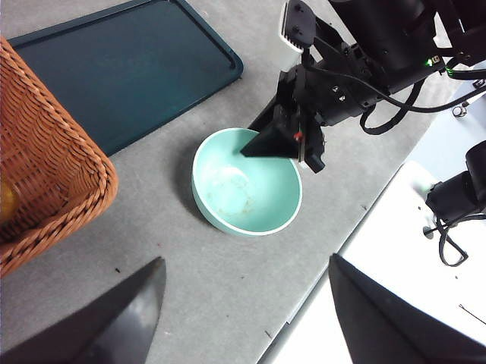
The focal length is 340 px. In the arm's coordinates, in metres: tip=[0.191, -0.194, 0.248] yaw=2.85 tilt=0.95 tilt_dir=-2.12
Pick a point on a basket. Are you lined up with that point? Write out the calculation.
Basket: at (45, 152)
Going straight down, the gripper lands at: (164, 341)
Offset right in the image: about -0.128 m
Offset up in the image: about 0.145 m
Image right, in the arm's axes = (cos(yaw), sin(yaw)) = (cos(2.85), sin(2.85)) = (-0.958, 0.287)
Image up, in the arm's axes = (-sin(yaw), cos(yaw)) = (-0.287, -0.958)
Move = offset right * image right + offset up * image up = -0.128 * (-0.958, 0.287) + 0.145 * (-0.287, -0.958) = (0.081, -0.176) m
New position = tip + move = (0.191, -0.194) + (0.081, -0.176) = (0.272, -0.370) m
Distance to move = sqrt(0.081^2 + (-0.176)^2) = 0.194 m
Lined up (within 0.02 m)? 0.194 >= 0.02, so no
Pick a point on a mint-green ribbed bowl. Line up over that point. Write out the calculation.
Mint-green ribbed bowl: at (247, 194)
Going straight down, the gripper lands at: (164, 341)
Offset right in the image: about 0.075 m
Offset up in the image: about 0.159 m
Image right, in the arm's axes = (cos(yaw), sin(yaw)) = (cos(2.85), sin(2.85)) = (-0.958, 0.287)
Image up, in the arm's axes = (-sin(yaw), cos(yaw)) = (-0.287, -0.958)
Move = offset right * image right + offset up * image up = 0.075 * (-0.958, 0.287) + 0.159 * (-0.287, -0.958) = (-0.117, -0.131) m
New position = tip + move = (0.191, -0.194) + (-0.117, -0.131) = (0.074, -0.325) m
Distance to move = sqrt((-0.117)^2 + (-0.131)^2) = 0.176 m
Lined up already (within 0.02 m)? 0.176 >= 0.02, so no
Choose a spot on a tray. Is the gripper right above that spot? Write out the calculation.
Tray: at (121, 68)
Going straight down, the gripper lands at: (164, 341)
Offset right in the image: about -0.088 m
Offset up in the image: about 0.289 m
Image right, in the arm's axes = (cos(yaw), sin(yaw)) = (cos(2.85), sin(2.85)) = (-0.958, 0.287)
Image up, in the arm's axes = (-sin(yaw), cos(yaw)) = (-0.287, -0.958)
Move = offset right * image right + offset up * image up = -0.088 * (-0.958, 0.287) + 0.289 * (-0.287, -0.958) = (0.001, -0.302) m
New position = tip + move = (0.191, -0.194) + (0.001, -0.302) = (0.192, -0.496) m
Distance to move = sqrt(0.001^2 + (-0.302)^2) = 0.302 m
Lined up (within 0.02 m)? 0.302 >= 0.02, so no
